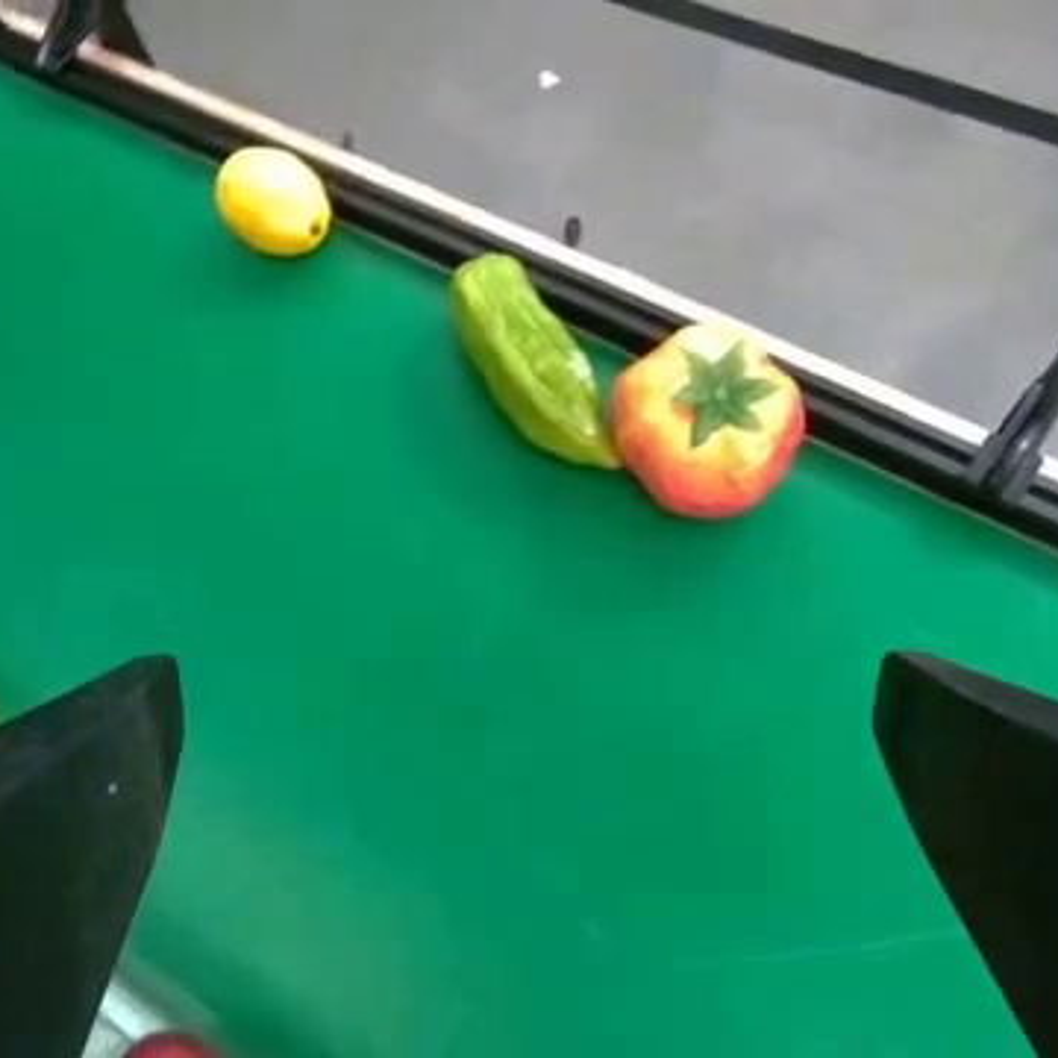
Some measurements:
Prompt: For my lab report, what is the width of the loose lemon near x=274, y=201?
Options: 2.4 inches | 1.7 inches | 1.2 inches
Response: 2.4 inches

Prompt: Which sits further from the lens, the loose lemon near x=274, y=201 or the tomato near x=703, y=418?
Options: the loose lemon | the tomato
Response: the loose lemon

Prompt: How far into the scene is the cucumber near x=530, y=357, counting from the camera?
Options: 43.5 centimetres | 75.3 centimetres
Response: 43.5 centimetres

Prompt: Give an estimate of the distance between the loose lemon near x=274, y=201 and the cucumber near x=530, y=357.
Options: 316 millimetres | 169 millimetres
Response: 169 millimetres

